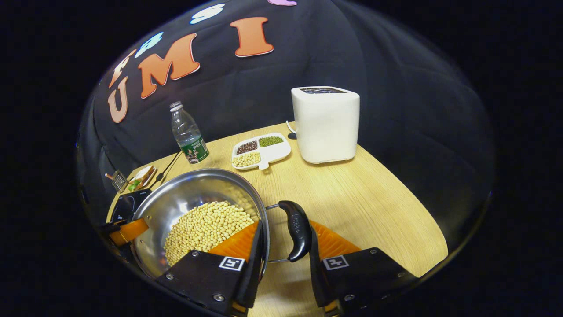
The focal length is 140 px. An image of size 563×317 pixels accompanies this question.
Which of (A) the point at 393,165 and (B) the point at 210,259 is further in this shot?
(A) the point at 393,165

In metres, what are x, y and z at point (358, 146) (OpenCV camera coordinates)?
(0.200, -0.047, 0.327)

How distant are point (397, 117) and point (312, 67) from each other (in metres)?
0.47

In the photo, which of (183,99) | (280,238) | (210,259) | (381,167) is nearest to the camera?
(210,259)

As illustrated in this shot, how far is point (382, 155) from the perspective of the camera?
61.6cm

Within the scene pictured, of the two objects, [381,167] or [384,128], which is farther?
[384,128]

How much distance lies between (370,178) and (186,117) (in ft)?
1.34

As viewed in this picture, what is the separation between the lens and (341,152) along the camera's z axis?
264mm

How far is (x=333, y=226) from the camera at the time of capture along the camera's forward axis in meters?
0.17

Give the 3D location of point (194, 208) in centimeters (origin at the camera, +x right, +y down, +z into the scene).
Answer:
(-15.6, 9.4, 20.4)

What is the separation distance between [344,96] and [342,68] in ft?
1.66

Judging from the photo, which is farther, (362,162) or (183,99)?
(183,99)

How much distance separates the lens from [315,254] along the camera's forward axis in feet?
0.25

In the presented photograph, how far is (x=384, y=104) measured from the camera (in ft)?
1.58

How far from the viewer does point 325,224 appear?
0.586 ft

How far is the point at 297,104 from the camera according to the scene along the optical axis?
0.25 m

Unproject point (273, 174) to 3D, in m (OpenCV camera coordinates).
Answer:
(-0.017, 0.028, 0.298)

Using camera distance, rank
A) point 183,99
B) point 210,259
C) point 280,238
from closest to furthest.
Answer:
point 210,259 → point 280,238 → point 183,99

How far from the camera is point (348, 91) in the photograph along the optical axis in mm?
254

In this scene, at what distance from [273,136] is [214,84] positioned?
39.1 centimetres

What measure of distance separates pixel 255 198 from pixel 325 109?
0.19 metres

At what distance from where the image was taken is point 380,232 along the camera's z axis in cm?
14.0

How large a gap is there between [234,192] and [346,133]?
0.23m
